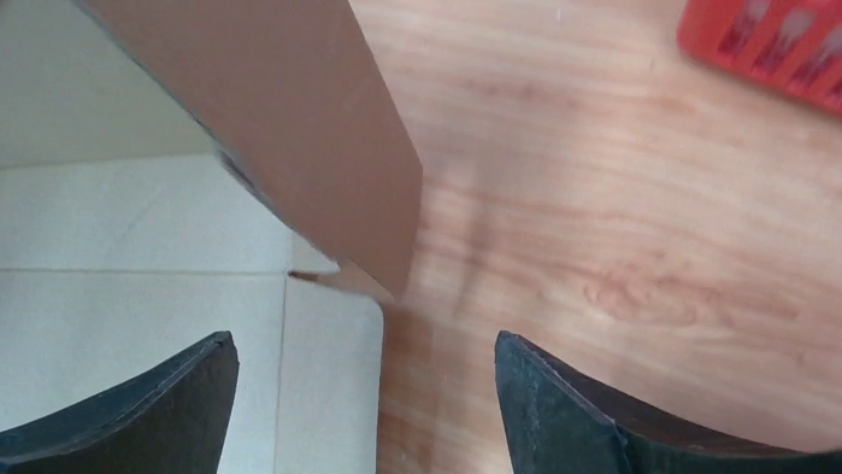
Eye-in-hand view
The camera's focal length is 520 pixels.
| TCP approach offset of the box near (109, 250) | 12.1 cm |
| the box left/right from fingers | left by 14.0 cm |
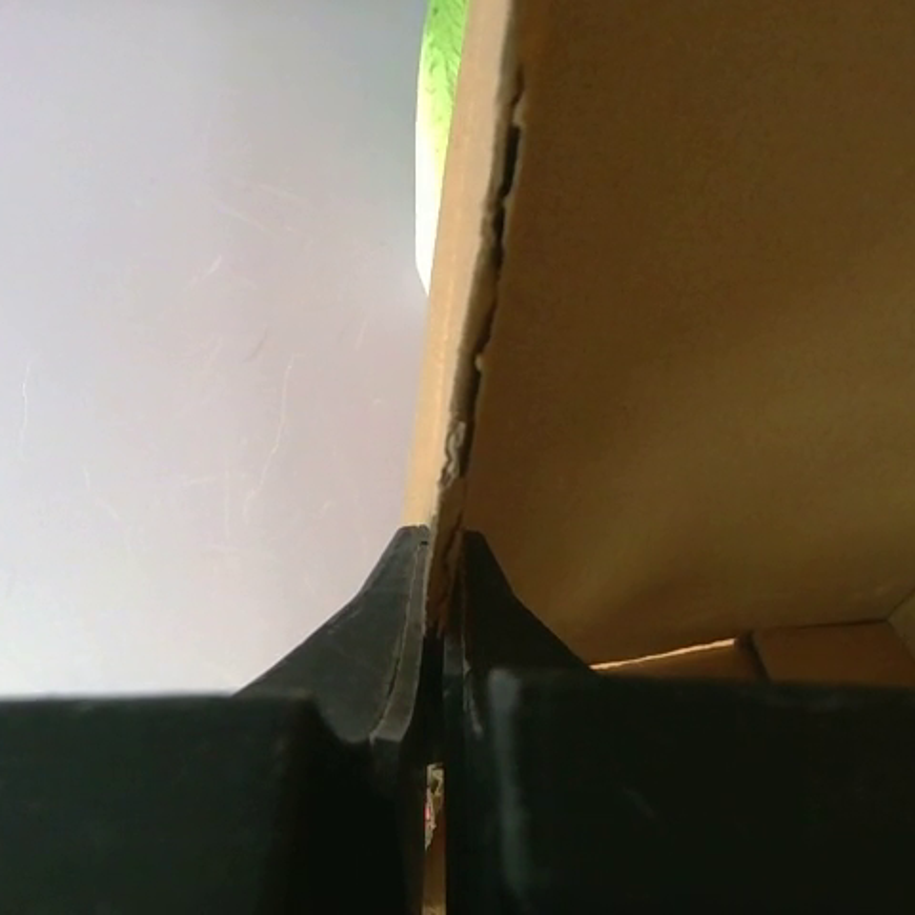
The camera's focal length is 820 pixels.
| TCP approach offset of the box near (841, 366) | 5.4 cm |
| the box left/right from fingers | right by 9.9 cm |
